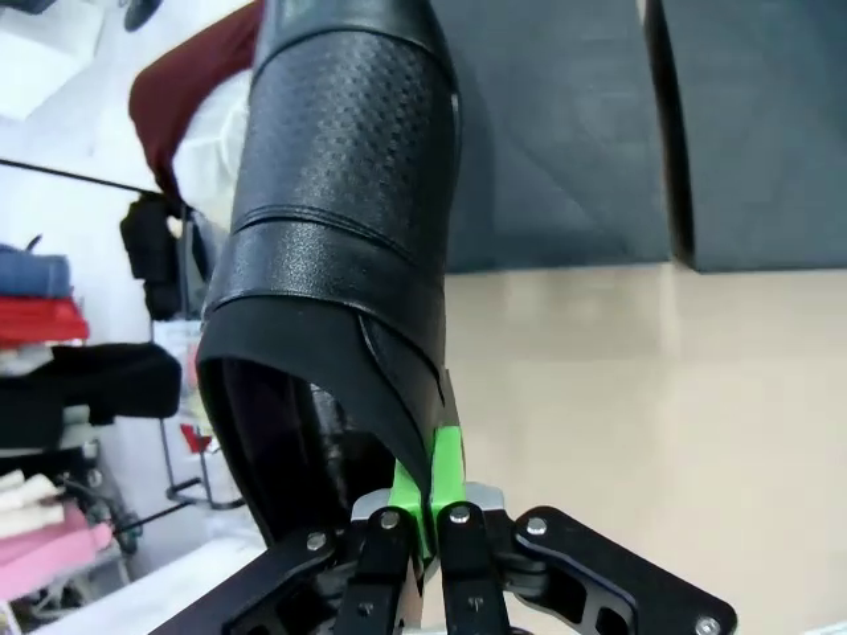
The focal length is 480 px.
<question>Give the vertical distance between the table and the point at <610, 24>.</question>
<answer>Its height is 3.8in.</answer>
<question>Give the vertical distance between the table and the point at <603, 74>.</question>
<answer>Its height is 3.5in.</answer>
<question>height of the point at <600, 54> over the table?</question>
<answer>It's 3.6in up.</answer>
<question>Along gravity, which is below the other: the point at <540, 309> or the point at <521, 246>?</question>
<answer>It's the point at <540, 309>.</answer>
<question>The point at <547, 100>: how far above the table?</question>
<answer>It's 3.3in up.</answer>
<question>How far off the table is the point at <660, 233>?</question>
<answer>Its height is 2.6in.</answer>
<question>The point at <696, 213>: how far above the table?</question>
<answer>Its height is 2.6in.</answer>
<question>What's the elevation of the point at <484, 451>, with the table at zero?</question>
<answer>Its height is 0.0in.</answer>
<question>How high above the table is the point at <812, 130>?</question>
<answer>It's 3.1in up.</answer>
